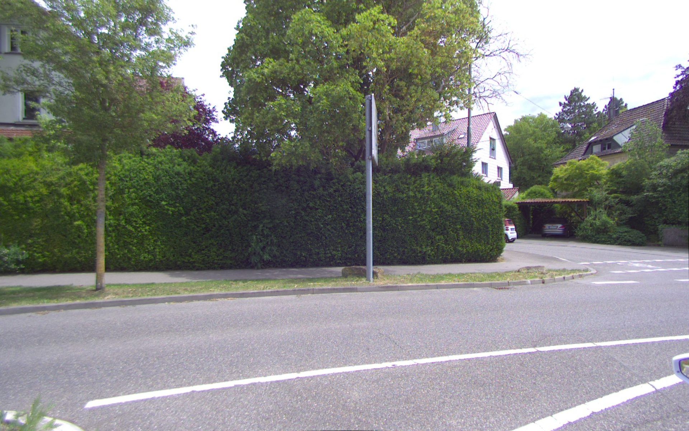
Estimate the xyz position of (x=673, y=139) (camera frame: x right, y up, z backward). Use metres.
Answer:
(24.49, 5.70, -26.53)

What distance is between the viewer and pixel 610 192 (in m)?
24.0

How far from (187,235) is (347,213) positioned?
5.23 m

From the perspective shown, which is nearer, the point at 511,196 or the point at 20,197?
the point at 20,197

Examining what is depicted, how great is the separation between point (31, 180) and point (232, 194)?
5.68 m

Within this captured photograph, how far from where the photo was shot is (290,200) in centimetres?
1183

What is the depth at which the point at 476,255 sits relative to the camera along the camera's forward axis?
44.5 feet

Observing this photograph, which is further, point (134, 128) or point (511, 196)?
point (511, 196)

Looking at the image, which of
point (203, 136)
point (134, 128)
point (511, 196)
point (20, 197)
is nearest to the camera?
point (134, 128)

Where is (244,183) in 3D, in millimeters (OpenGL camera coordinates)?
(-3323, 1086, -11454)

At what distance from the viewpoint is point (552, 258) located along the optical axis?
1432 centimetres

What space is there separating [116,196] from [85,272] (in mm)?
2276

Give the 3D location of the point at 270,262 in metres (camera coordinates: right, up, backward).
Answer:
(-2.56, -1.42, -11.83)

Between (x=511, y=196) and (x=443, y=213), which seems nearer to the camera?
(x=443, y=213)

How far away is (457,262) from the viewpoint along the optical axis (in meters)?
12.9

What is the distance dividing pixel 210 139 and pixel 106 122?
6248 millimetres

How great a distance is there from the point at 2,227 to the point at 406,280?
1162cm

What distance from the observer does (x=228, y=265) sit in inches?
452

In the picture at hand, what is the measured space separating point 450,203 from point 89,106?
11025 mm

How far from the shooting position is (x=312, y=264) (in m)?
12.2

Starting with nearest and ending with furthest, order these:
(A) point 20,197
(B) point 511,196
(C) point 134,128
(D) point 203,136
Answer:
1. (C) point 134,128
2. (A) point 20,197
3. (D) point 203,136
4. (B) point 511,196

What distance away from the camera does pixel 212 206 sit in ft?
37.2

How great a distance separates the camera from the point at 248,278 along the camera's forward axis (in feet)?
29.7
